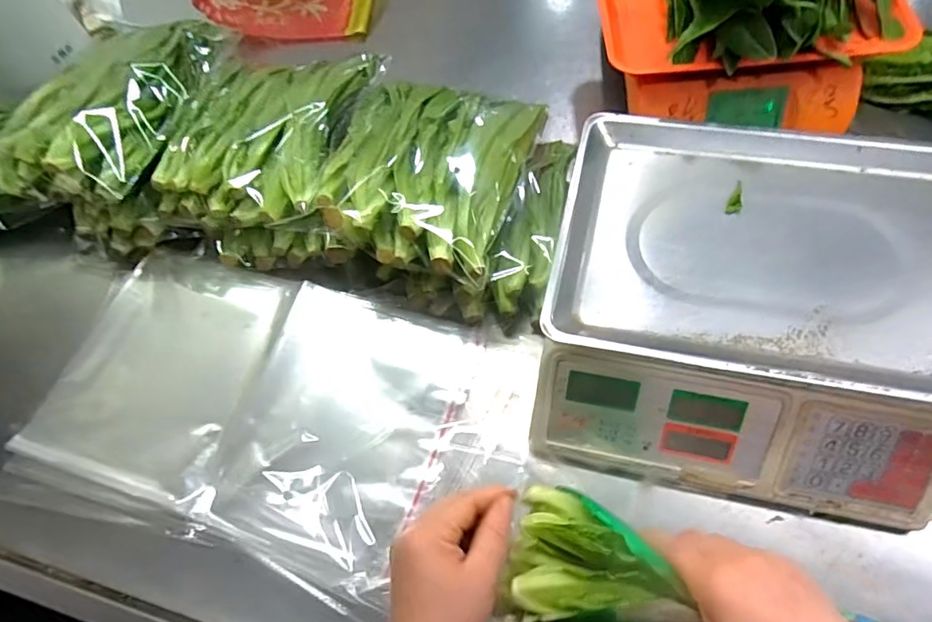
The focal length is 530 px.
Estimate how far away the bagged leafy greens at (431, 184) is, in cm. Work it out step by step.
Edge pixels: (460, 91), (391, 267)
True span ≈ 18.1 cm
Span in pixels = √((460 − 391)² + (267 − 91)²) = 189 px
Depth = focal length × true span ÷ span in pixels = 530 × 18.1 ÷ 189 = 50.8 cm
